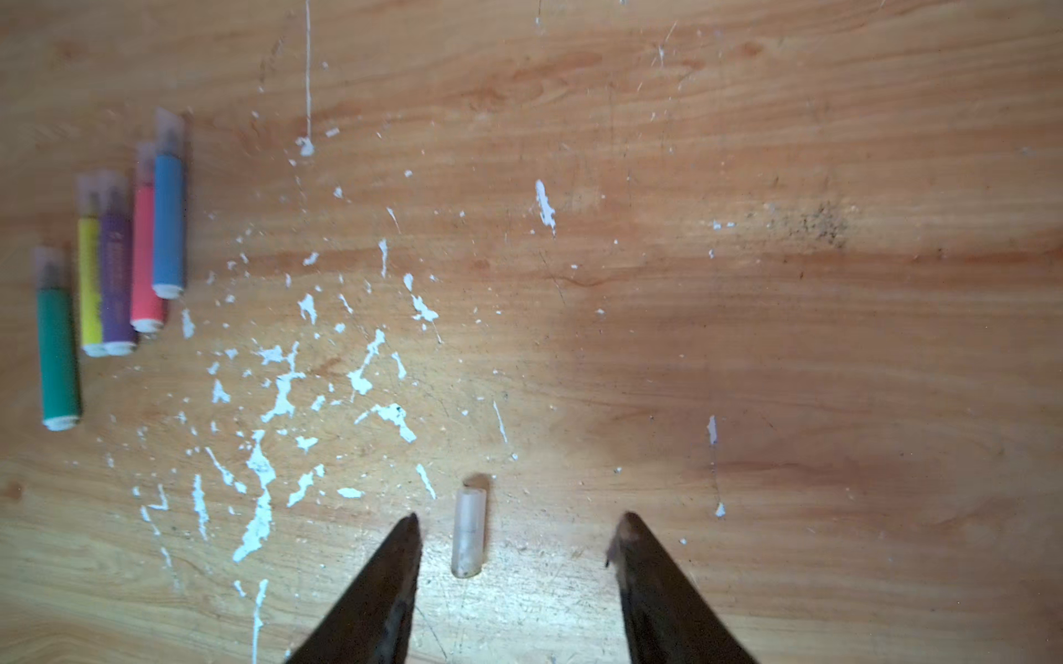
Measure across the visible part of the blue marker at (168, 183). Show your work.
True size ≈ 13.7 cm
Edge pixels: (168, 112), (168, 299)
Size in the image = 299 - 112 = 187 px
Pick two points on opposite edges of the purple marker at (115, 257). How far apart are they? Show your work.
True size ≈ 13.7 cm
Edge pixels: (111, 171), (120, 354)
Size in the image = √((120 - 111)² + (354 - 171)²) = 183 px
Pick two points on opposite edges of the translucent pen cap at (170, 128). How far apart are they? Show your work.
True size ≈ 3.2 cm
Edge pixels: (170, 112), (170, 154)
Size in the image = 154 - 112 = 42 px
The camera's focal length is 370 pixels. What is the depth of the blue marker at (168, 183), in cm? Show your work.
Distance = focal length × true size / size in the image = 370 × 13.7 / 187 = 27.1 cm
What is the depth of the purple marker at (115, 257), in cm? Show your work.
Distance = focal length × true size / size in the image = 370 × 13.7 / 183 = 27.7 cm
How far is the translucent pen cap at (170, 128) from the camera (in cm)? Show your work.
Distance = focal length × true size / size in the image = 370 × 3.2 / 42 = 28.2 cm
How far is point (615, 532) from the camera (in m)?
0.179
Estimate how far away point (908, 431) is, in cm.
16.1
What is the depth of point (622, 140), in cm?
21.0
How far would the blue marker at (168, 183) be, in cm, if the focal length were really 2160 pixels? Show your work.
Distance = focal length × true size / size in the image = 2160 × 13.7 / 187 = 158.2 cm
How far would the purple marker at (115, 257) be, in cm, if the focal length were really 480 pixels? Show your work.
Distance = focal length × true size / size in the image = 480 × 13.7 / 183 = 35.9 cm
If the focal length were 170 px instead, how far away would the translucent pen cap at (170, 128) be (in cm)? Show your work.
Distance = focal length × true size / size in the image = 170 × 3.2 / 42 = 13.0 cm
